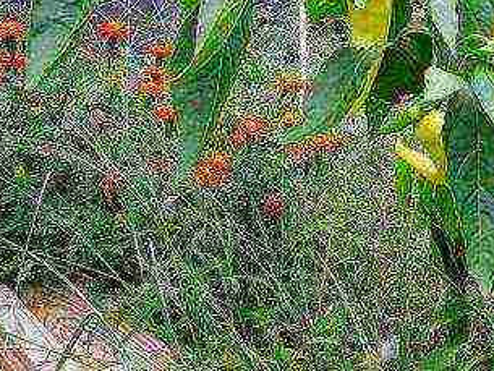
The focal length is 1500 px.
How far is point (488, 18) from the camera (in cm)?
117.0
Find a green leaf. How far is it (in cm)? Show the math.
Position in the image: (483, 185)
Edge pixels: (465, 93), (489, 290)
Size in pixels = √((489 - 465)² + (290 - 93)²) = 198 px
Actual size ≈ 14.5 cm
Depth = focal length × actual size / size in pixels = 1500 × 14.5 / 198 = 109.8 cm
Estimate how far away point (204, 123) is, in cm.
118.5
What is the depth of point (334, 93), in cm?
118.4
